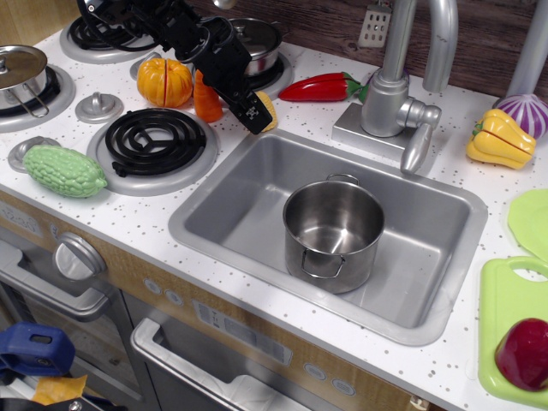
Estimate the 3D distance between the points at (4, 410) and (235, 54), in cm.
35.7
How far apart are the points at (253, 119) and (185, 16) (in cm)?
12.1
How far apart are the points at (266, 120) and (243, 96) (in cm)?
5.8
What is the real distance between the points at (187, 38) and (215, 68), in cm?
4.1
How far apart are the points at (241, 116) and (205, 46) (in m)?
0.075
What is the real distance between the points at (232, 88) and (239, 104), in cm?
1.7
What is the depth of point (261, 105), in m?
0.513
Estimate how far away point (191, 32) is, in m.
0.468
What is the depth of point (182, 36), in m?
0.466
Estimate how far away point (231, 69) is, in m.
0.506
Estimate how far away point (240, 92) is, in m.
0.488
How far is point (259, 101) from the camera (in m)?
0.509
